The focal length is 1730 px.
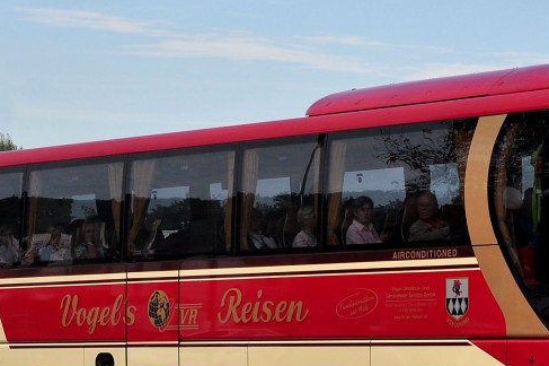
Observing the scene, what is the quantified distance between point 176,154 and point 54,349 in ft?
8.49

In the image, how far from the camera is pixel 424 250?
46.6ft

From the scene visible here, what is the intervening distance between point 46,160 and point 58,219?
0.72m

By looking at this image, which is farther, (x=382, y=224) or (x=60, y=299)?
(x=60, y=299)

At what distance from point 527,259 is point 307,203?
8.51 ft

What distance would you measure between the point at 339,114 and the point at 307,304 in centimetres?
170

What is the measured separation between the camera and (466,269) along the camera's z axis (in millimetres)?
13805

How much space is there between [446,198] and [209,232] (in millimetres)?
3095

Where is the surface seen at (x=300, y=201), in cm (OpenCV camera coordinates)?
(23, 16, 1535)

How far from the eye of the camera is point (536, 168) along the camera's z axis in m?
13.4

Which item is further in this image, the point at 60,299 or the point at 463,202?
the point at 60,299

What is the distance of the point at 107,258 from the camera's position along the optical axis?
681 inches

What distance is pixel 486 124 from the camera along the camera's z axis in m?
13.9

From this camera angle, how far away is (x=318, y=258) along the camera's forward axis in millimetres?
15134

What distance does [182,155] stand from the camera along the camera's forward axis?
16716 mm

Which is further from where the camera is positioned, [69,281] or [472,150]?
[69,281]

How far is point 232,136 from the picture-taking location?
16270 millimetres

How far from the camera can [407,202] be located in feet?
47.0

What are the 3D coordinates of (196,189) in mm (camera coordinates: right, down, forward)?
(-734, 59, 16444)

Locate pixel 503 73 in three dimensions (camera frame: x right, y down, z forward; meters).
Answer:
(1.88, -0.90, 14.19)

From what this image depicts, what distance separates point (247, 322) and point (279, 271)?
63cm
